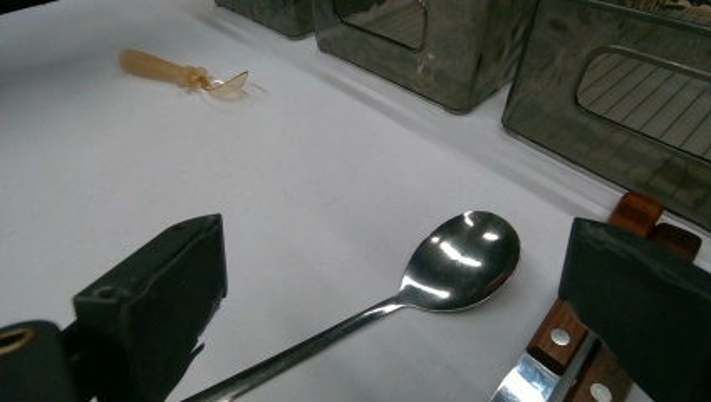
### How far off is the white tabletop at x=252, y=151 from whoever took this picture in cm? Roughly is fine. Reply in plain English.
Looks like 22 cm.

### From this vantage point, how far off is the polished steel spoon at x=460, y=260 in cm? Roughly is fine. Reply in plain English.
The camera is 15 cm from the polished steel spoon at x=460, y=260.

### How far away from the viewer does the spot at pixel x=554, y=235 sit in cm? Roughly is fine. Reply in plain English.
16 cm from the camera.

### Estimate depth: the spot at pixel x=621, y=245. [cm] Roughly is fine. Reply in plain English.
About 7 cm.

